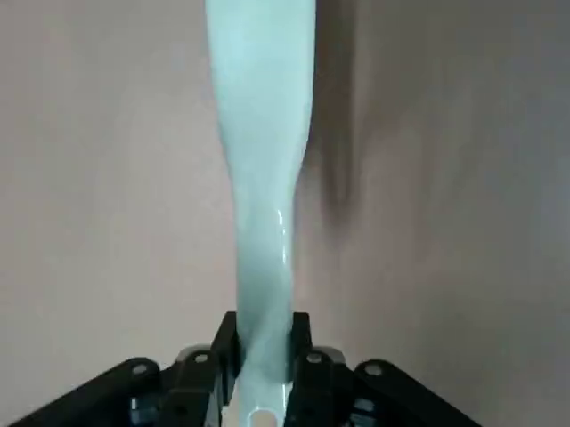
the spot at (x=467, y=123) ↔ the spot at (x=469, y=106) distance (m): 0.01
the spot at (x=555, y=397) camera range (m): 0.30
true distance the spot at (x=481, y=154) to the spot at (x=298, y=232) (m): 0.13
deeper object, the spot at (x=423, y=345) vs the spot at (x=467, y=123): spot at (x=423, y=345)
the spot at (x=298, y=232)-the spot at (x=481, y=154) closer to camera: spot at (x=481, y=154)
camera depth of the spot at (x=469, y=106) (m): 0.20
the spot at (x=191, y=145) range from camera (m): 0.23
